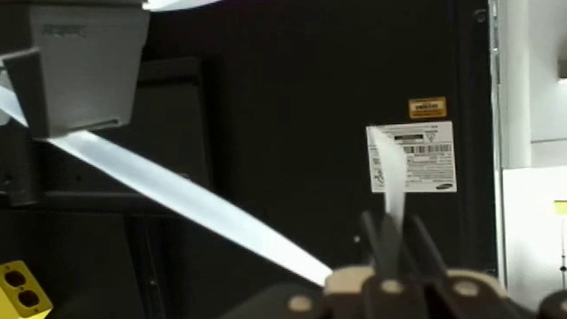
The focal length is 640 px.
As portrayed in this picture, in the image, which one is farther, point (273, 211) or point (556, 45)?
point (556, 45)

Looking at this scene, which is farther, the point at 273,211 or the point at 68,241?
the point at 68,241

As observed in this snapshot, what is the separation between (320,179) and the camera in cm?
72.6

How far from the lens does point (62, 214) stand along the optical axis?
0.930 m

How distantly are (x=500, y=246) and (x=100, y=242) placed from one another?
540mm

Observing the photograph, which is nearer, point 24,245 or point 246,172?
point 246,172

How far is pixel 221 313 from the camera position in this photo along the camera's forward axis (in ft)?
2.702

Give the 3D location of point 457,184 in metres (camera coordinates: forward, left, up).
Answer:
(0.647, -0.175, -0.026)

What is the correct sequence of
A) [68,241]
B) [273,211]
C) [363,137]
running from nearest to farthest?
[363,137], [273,211], [68,241]

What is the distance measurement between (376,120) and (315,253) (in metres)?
0.175

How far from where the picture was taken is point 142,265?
2.799 ft

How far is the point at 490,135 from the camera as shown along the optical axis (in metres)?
0.624

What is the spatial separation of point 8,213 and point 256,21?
530 mm

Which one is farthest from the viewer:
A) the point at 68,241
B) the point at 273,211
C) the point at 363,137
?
the point at 68,241

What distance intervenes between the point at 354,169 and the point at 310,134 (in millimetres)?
64

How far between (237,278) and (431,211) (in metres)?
0.269

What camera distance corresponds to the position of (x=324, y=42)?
2.285 feet

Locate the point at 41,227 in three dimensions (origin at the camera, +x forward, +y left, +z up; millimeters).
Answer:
(959, 365, -103)

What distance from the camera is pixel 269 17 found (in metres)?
0.726

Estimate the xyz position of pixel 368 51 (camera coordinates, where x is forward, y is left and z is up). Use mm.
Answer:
(674, -88, 113)

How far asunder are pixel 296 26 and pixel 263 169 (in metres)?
0.170

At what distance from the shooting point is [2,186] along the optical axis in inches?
35.83

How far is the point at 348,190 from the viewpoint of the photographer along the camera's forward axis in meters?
0.711
